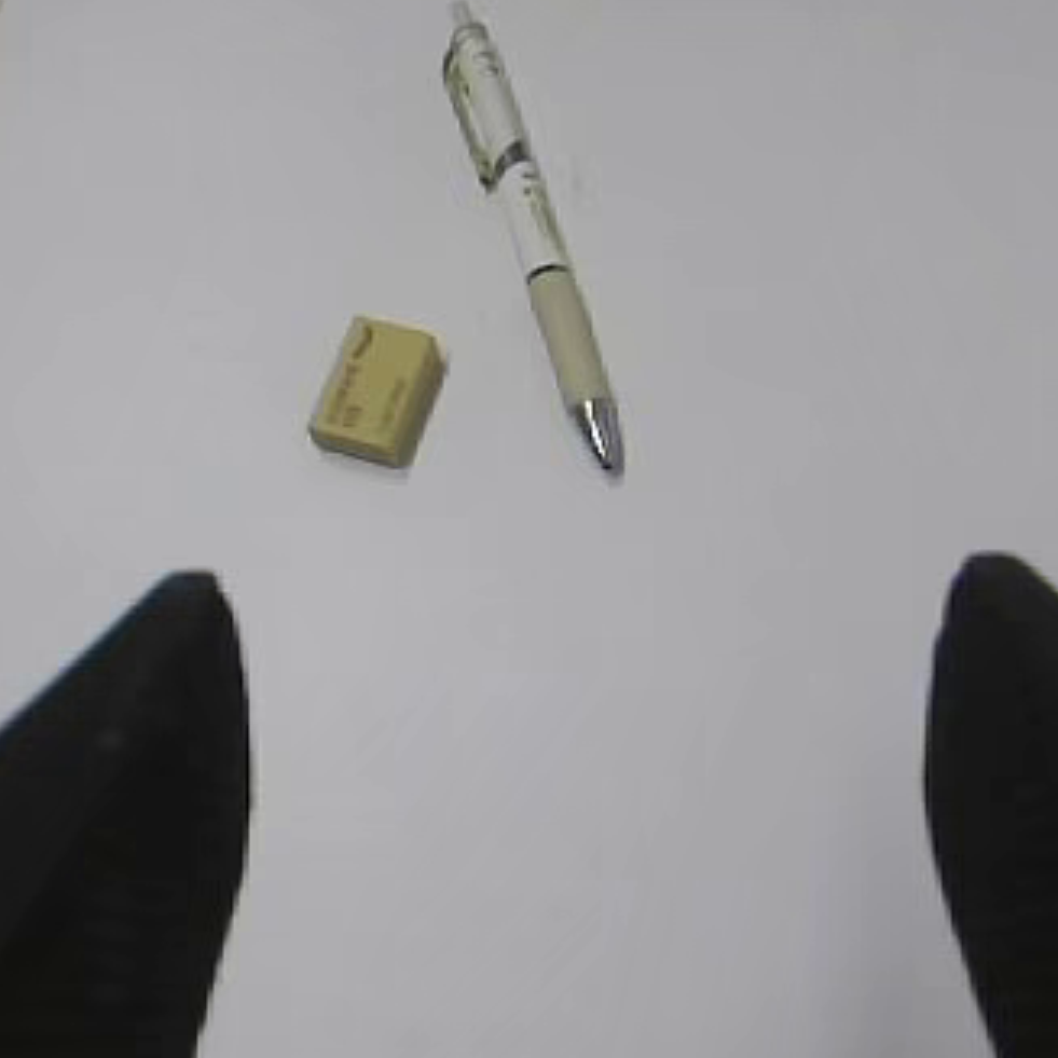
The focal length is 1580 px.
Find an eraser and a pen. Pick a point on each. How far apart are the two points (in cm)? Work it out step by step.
Eraser: at (383, 383), depth ≈ 37.2 cm
Pen: at (477, 76), depth ≈ 42.1 cm
Difference in the image plane ≈ 8.3 cm
Depth difference = 42.1 − 37.2 = 4.9 cm
Distance = √(difference in the image plane² + depth difference²) = √(8.3² + 4.9²) = 9.6 cm
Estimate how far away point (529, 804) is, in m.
0.333
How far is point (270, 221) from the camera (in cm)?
41.0
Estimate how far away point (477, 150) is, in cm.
41.4
